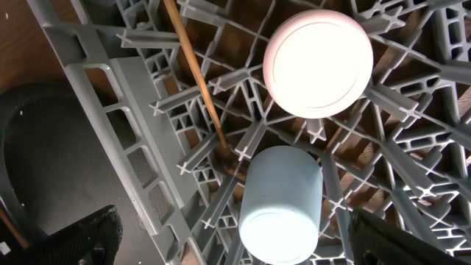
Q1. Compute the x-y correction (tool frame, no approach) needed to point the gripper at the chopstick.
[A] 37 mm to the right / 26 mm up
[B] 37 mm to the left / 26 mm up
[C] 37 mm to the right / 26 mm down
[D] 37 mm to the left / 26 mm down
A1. B

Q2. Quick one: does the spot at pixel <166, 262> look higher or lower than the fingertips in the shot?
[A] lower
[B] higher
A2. A

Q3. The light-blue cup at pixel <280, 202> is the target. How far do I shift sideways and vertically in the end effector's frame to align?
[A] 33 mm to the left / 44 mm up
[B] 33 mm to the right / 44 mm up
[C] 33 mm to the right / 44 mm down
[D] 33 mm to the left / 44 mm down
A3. C

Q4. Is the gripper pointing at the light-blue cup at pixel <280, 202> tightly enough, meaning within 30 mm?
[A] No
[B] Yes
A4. A

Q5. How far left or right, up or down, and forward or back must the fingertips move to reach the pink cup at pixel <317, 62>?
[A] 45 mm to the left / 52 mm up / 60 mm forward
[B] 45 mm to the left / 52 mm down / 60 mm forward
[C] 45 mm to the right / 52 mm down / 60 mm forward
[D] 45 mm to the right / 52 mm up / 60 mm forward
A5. D

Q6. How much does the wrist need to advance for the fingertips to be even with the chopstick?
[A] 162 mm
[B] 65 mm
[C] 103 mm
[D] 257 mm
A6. A

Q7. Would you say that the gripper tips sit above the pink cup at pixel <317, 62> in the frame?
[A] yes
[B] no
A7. B

